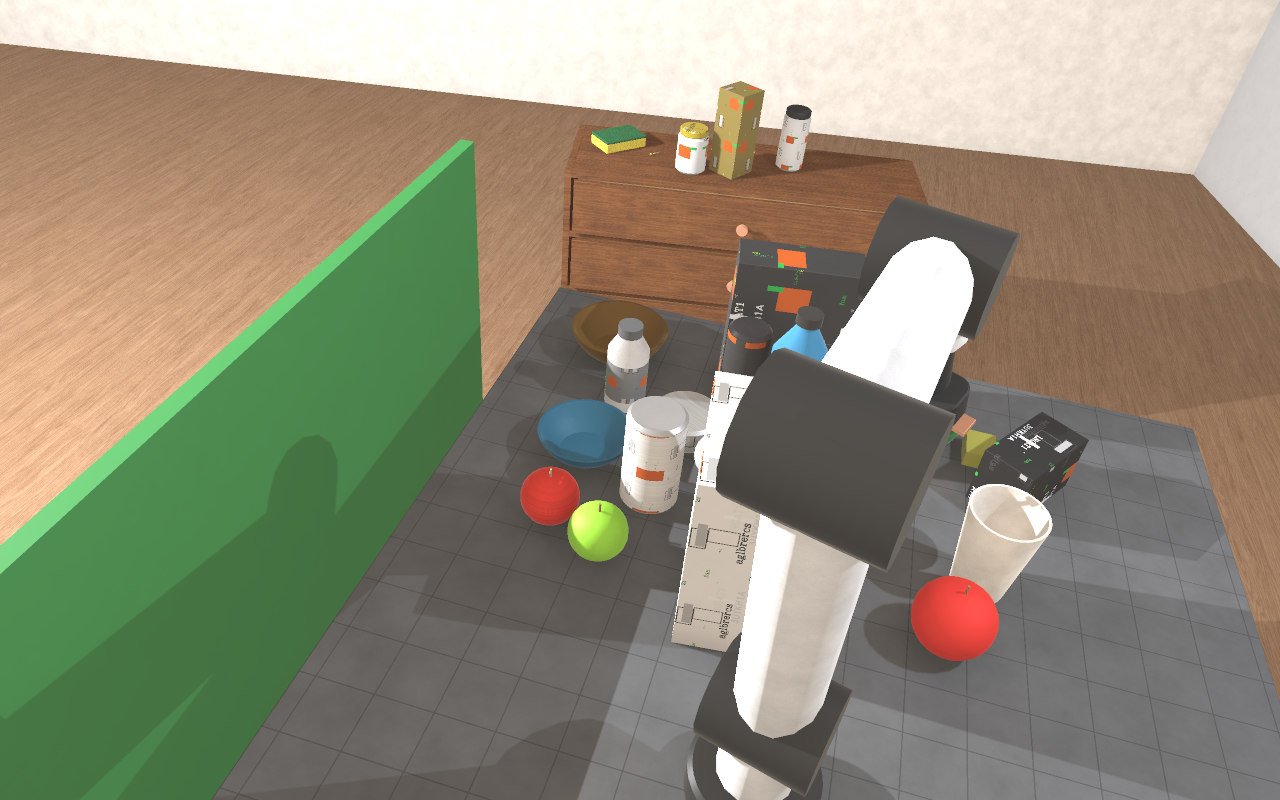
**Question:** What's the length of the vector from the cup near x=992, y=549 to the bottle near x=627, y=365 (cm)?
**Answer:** Around 46cm.

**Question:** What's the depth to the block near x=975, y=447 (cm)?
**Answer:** Around 111cm.

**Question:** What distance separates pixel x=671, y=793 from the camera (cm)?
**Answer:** Around 76cm.

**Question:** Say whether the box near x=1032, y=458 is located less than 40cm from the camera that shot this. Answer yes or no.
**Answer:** No.

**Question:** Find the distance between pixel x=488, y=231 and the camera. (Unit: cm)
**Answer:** Around 334cm.

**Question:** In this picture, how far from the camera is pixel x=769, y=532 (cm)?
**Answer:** Around 50cm.

